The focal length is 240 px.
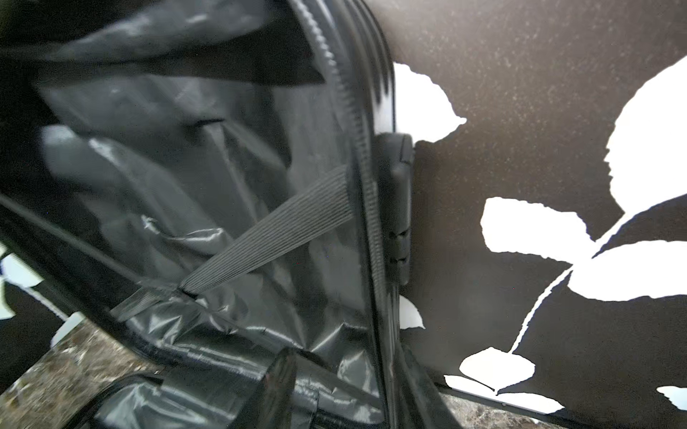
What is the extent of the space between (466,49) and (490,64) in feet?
0.06

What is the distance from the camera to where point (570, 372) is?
25.0 centimetres

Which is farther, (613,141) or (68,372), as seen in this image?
(68,372)

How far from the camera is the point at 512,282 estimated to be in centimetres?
21.6

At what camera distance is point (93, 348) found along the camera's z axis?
48.2cm

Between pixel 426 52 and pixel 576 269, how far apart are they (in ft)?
0.64

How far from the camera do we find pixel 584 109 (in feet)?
0.46

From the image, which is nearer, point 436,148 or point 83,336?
point 436,148

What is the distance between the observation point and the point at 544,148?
157 mm

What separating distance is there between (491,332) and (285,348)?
0.843 feet

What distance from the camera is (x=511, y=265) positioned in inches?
8.17

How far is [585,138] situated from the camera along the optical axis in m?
0.15

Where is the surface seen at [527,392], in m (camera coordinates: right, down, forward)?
(0.228, 0.197, 0.291)

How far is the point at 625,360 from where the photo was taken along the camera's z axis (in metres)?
0.22

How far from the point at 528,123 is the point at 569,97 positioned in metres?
0.02

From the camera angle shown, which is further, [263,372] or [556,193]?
[263,372]

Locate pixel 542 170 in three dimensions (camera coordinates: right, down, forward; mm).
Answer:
(138, -31, 164)
